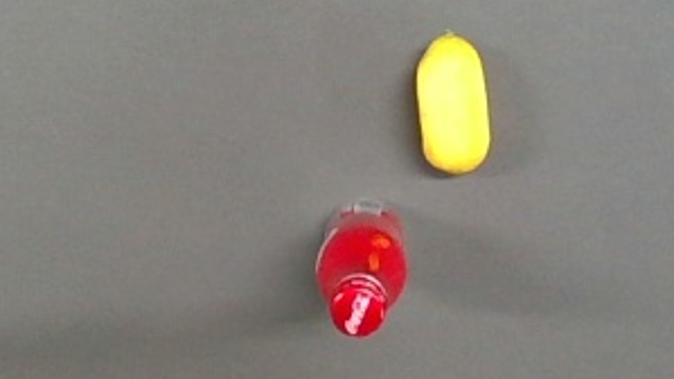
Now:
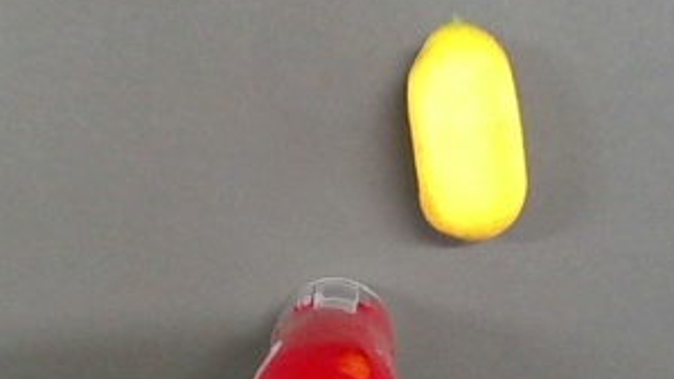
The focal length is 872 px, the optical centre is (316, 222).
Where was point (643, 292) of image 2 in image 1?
[567, 211]
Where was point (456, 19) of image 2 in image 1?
[449, 32]
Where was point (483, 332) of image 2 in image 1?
[461, 236]
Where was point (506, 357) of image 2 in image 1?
[475, 252]
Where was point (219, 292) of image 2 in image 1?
[289, 205]
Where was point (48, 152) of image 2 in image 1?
[179, 110]
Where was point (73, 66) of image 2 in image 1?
[197, 54]
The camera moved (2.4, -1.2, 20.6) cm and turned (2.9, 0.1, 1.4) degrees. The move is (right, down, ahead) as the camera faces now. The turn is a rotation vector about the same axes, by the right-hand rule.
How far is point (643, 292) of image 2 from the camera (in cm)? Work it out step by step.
Match in image 1: (567, 211)
Lens distortion: small
Corrected for the turn = (567, 211) rotated by (-2.9, -0.1, -1.4) degrees = (566, 249)
Disparity in x = 566 − 643 = -77 px
Pixels from centre = 566 − 316 = 250 px
Depth = (focal length × move right − pixels from centre × move ahead) ÷ disparity = (872 × 2.4 − 250 × 20.6) ÷ (-77) = (2092.8 − 5150) ÷ (-77) = -3057.2 ÷ (-77) = 39.7 cm
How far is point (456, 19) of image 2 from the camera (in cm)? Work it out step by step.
Match in image 1: (449, 32)
Lens distortion: small
Corrected for the turn = (449, 32) rotated by (-2.9, -0.1, -1.4) degrees = (442, 75)
Disparity in y = 75 − 19 = 56 px
Pixels from centre = 75 − 222 = -147 px
Depth = (focal length × move down − pixels from centre × move ahead) ÷ disparity = (872 × (-1.2) − (-147) × 20.6) ÷ 56 = (-1046.4 − (-3028.2)) ÷ 56 = 1981.8 ÷ 56 = 35.4 cm
